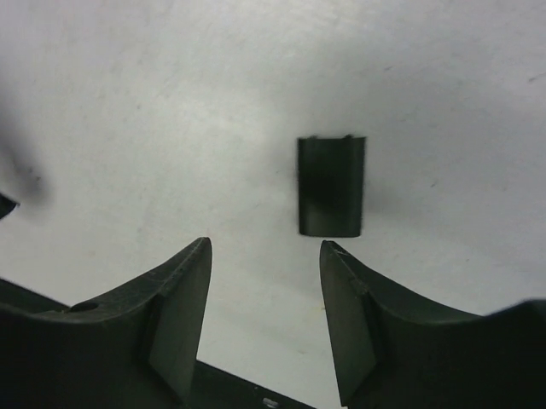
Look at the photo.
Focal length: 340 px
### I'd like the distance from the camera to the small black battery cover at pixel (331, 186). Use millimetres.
approx. 201 millimetres

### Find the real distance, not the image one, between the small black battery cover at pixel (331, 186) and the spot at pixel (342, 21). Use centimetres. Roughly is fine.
approx. 9 centimetres

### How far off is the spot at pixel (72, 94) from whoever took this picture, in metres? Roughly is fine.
approx. 0.21 metres

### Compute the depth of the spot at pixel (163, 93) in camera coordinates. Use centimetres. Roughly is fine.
approx. 20 centimetres

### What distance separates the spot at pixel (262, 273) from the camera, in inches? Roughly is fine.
approx. 10 inches

